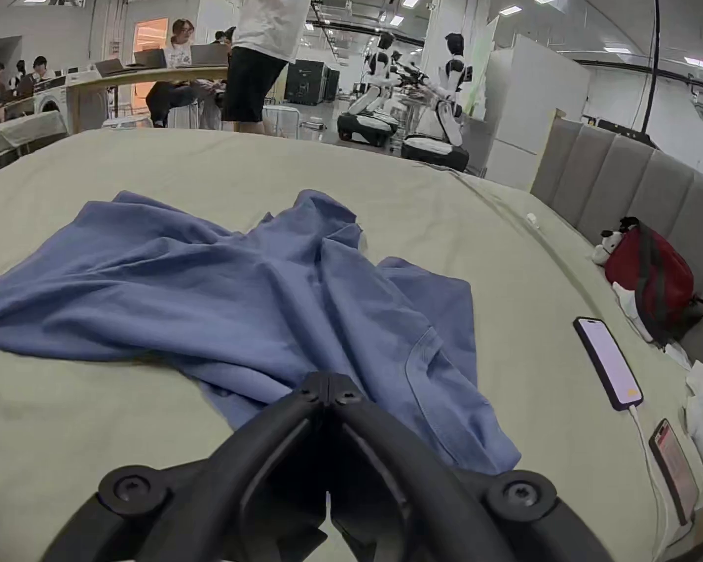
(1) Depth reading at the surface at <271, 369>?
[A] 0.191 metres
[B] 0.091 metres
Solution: A
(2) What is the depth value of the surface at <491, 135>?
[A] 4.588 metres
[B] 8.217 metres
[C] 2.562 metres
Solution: C
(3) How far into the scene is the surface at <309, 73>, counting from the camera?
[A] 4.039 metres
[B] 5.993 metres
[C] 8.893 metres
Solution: B
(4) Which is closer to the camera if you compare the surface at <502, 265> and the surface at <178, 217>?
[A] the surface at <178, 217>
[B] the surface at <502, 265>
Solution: A
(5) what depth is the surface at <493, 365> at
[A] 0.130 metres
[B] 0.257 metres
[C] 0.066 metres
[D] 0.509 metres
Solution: B
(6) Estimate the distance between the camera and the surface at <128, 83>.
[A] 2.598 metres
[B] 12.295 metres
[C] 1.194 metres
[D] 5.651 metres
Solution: C
